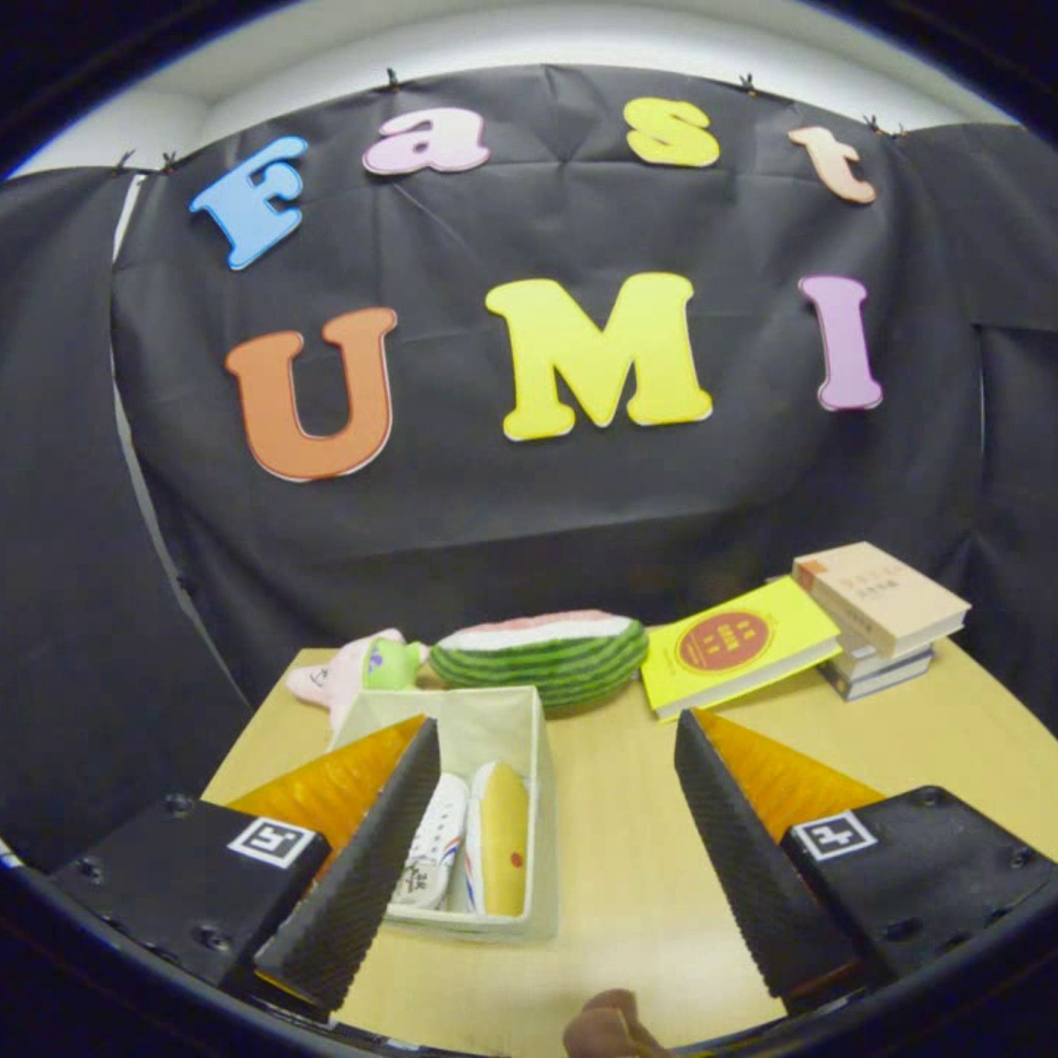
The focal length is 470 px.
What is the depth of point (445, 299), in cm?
67.7
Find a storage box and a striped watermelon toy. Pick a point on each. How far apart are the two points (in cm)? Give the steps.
Storage box: at (492, 725), depth: about 43.5 cm
Striped watermelon toy: at (570, 651), depth: about 56.0 cm
Difference in the image plane: about 9.9 cm
Depth difference = 56.0 - 43.5 = 12.5 cm
Straight-line distance = sqrt(difference in the image plane^2 + depth difference^2) = sqrt(9.9^2 + 12.5^2) = 15.9 cm
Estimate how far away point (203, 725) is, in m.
0.756
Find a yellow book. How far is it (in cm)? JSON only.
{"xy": [766, 634], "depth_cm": 58.3}
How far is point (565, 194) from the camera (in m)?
0.611
